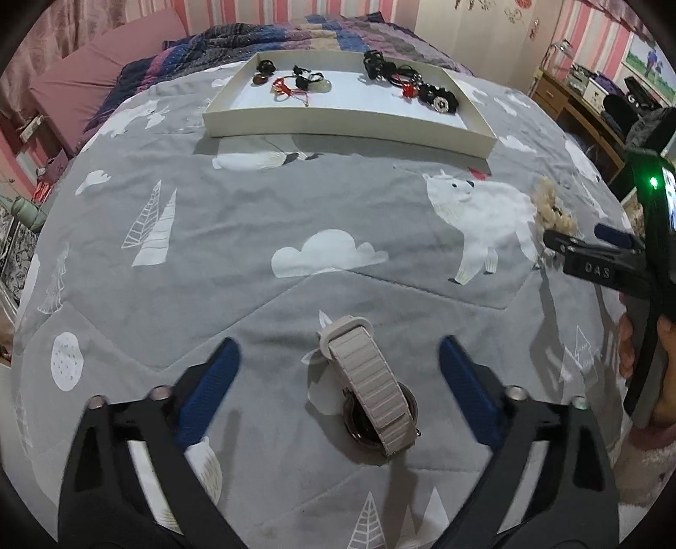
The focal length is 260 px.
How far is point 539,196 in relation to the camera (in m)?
0.23

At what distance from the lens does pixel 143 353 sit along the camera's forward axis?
14.2 cm

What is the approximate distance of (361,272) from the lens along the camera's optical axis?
0.596 feet

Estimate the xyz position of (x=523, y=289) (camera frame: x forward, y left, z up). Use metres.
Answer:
(0.184, -0.162, -0.016)

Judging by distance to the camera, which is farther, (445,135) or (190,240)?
(445,135)

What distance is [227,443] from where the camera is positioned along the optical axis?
0.12 metres

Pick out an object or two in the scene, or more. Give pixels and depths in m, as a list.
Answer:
- grey bedspread (254, 220): 0.196 m
- watch (372, 406): 0.113 m
- shallow white tray (338, 120): 0.233 m

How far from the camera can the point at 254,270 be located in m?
0.18

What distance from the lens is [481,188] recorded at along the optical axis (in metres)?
0.23

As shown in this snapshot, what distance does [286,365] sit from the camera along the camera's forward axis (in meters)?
0.15

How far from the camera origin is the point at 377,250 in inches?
7.47

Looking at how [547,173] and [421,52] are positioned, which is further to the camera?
[421,52]

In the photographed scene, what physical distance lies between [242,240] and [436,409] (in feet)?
0.59

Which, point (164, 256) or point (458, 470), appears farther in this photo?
point (164, 256)

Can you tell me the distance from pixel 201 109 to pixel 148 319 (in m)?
0.29

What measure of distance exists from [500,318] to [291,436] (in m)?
0.17

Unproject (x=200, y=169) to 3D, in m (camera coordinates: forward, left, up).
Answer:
(0.221, 0.135, 0.100)

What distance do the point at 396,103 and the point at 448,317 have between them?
11.53 inches
